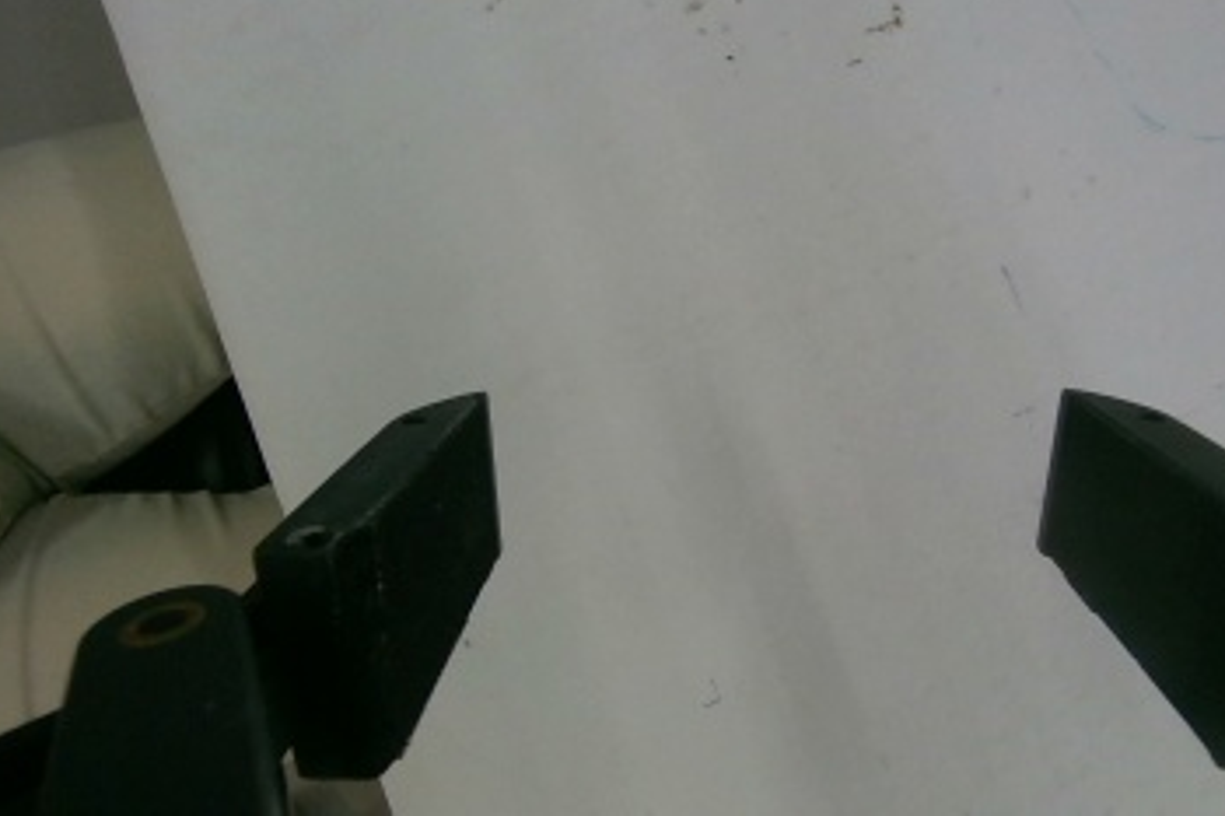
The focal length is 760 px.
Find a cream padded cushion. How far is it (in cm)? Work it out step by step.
Pixel: (92, 355)
Edges: (12, 150), (115, 459)
Span in pixels = √((115 − 12)² + (459 − 150)²) = 326 px
Real span ≈ 17.0 cm
Depth = focal length × real span ÷ span in pixels = 760 × 17.0 ÷ 326 = 39.6 cm
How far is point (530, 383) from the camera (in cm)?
23.7
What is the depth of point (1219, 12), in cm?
24.9
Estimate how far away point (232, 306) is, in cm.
24.2
